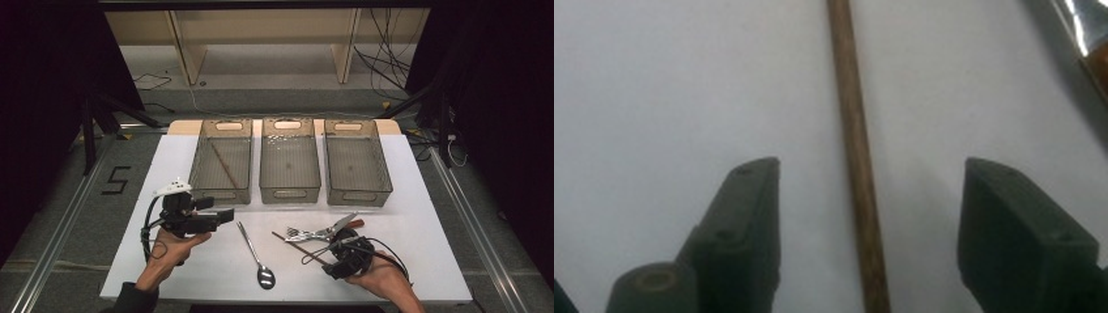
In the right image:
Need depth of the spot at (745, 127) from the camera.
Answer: 5.0 inches.
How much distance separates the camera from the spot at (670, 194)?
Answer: 5.0 inches.
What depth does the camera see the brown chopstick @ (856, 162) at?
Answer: 4.9 inches.
